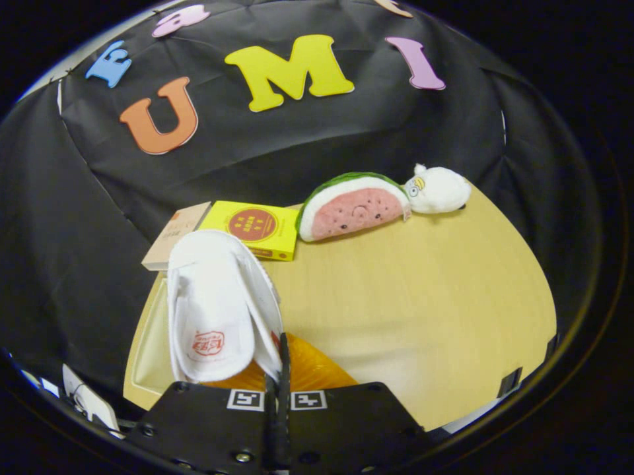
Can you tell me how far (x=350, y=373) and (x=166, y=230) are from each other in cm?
67.8

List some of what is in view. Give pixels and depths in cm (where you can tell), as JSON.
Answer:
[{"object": "yellow box", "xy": [257, 227], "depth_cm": 54.7}, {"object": "white slippers", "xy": [216, 303]}, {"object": "orange storage box", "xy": [174, 237], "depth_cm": 51.8}]

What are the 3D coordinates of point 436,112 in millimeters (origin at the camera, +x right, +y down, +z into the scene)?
(487, -542, 567)

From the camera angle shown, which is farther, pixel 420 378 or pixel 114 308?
pixel 114 308

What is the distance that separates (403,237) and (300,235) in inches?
10.69

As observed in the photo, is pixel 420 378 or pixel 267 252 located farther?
pixel 267 252

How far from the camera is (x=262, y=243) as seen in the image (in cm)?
51.3

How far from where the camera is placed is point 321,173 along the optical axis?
0.762 meters

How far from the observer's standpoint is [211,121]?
0.560 m

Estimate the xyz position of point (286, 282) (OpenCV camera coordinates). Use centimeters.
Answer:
(-6.9, 12.0, 48.0)

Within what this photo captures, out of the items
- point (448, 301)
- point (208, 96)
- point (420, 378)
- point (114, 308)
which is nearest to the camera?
point (420, 378)

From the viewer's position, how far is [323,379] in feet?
0.272

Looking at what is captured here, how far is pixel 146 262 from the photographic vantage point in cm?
44.9

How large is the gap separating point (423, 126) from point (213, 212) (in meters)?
0.830

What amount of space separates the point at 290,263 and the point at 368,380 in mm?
360

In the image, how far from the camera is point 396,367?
0.283 m

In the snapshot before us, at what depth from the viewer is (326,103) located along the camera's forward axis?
57.2cm

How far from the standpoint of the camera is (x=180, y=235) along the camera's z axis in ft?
1.691
